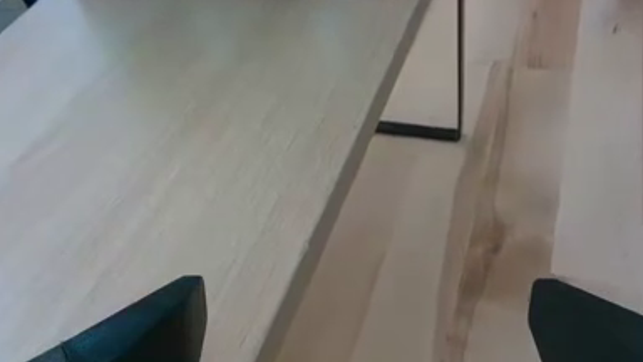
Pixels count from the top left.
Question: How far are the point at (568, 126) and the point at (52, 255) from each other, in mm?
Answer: ~313 mm

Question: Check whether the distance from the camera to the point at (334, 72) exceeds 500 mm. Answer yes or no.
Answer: No

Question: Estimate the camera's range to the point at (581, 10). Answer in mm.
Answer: Looks like 430 mm.

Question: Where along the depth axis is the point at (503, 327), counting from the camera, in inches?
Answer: 10.6 in or so.

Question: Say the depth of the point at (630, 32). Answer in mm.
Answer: Roughly 402 mm.

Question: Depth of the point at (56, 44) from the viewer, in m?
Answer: 0.242 m, roughly.

